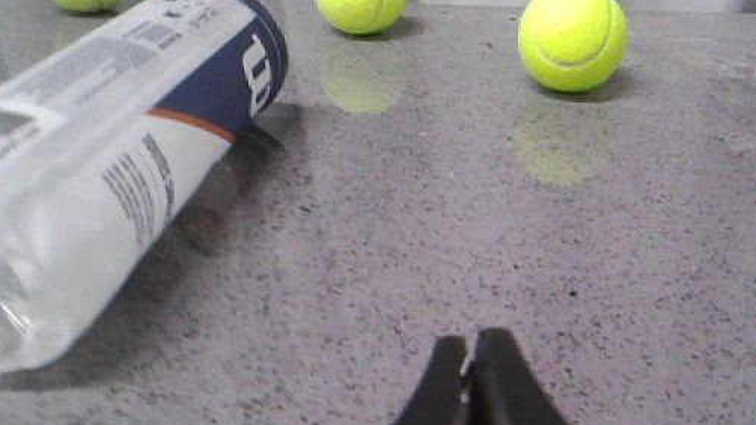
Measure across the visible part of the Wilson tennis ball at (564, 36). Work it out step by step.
Real span ≈ 6.4 cm
Opposite edges: (520, 36), (627, 36)
Apparent span = 627 - 520 = 107 px
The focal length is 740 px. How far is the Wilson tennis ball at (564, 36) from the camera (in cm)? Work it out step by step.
Depth = focal length × real span / apparent span = 740 × 6.4 / 107 = 44.3 cm
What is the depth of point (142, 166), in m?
0.26
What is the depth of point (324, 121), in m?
0.41
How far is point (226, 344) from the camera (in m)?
0.25
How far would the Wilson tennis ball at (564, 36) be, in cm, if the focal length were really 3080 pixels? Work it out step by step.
Depth = focal length × real span / apparent span = 3080 × 6.4 / 107 = 184.2 cm
